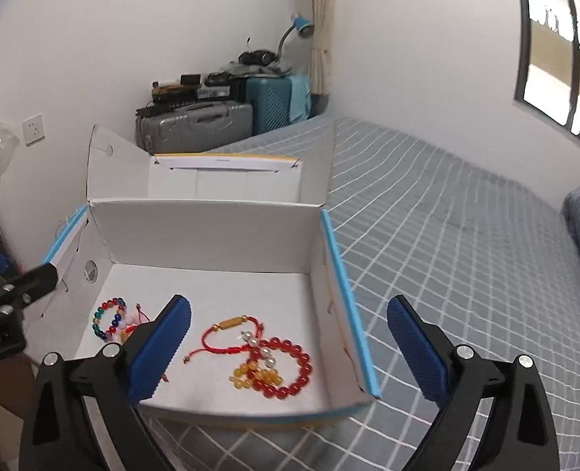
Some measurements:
Report the depth value at the spot at <256, 175>. In inches, please.
20.4 in
between the spot at <229, 392> and the spot at <460, 82> which is further from camera
The spot at <460, 82>
What's the camera's distance to the spot at <485, 136>? In inches, please.
32.6 in
does the spot at <318, 46> sit further than 77 in away from the lens
Return a boolean.
False
Compute the depth of the spot at <271, 347> in camera coordinates. In inches, please.
10.7 in
At what distance from the camera does the spot at <215, 62> appear? In inches, please.
36.1 in
How long would a straight line from the spot at <215, 62> to the spot at <256, 175> be? In inches, please.
32.6 in
Report the point-to-point distance between the spot at <460, 82> and the spot at <485, 136>. In inches, please.
11.0 in
